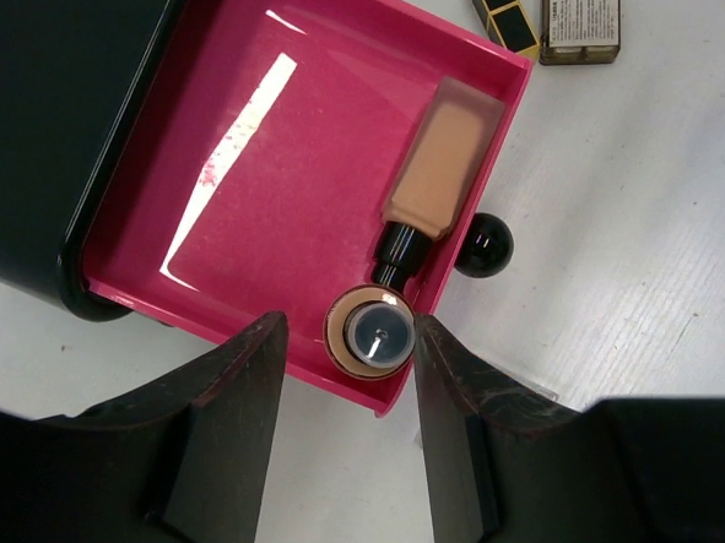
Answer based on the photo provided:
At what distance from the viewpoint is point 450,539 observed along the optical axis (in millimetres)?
88

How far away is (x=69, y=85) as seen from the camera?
0.618ft

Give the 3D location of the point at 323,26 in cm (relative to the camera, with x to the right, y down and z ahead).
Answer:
(-1.9, -12.2, 23.7)

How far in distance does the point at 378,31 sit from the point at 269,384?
18.3 centimetres

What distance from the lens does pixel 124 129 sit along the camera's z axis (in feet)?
0.60

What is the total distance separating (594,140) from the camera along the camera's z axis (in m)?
0.33

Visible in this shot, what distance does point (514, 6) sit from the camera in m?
0.33

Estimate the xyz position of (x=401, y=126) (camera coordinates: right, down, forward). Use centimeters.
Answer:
(2.0, -7.2, 24.0)

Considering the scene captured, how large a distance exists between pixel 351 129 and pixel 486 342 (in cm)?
16.8

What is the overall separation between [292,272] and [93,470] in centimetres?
18.4

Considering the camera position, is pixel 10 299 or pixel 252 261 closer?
pixel 252 261

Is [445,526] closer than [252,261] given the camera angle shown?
Yes

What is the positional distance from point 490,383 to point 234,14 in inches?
8.89

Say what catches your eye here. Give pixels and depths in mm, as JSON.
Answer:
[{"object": "dark cap", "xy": [369, 331], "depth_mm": 174}]

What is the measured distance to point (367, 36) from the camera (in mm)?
236

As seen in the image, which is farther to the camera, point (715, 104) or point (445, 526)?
point (715, 104)

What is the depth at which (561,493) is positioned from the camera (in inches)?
1.78

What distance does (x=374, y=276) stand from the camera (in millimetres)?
217
